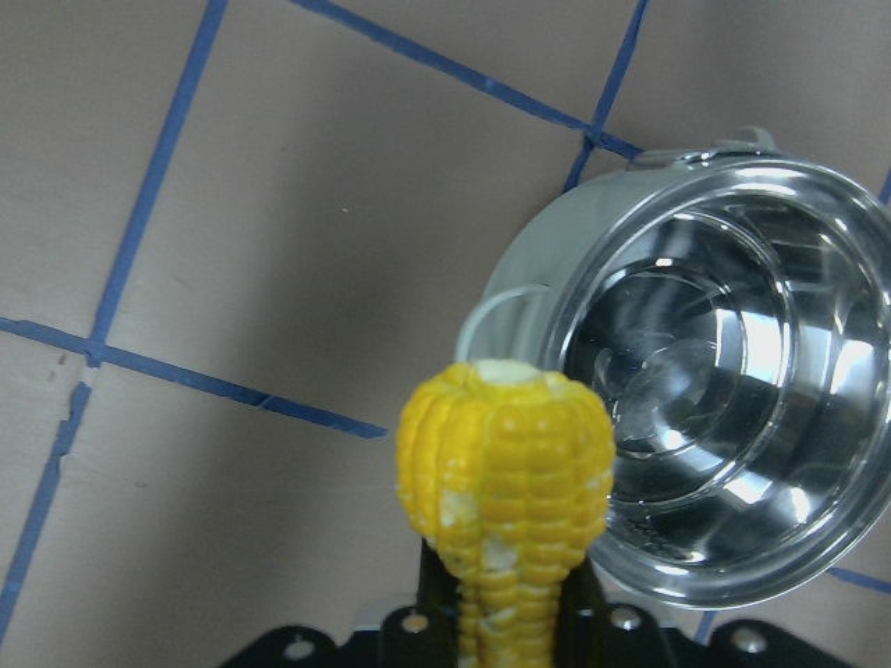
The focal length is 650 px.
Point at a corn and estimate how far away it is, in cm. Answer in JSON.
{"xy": [506, 451], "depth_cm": 12.5}
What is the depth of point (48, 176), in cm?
36.8
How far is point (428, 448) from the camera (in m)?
0.133
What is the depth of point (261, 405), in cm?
41.4
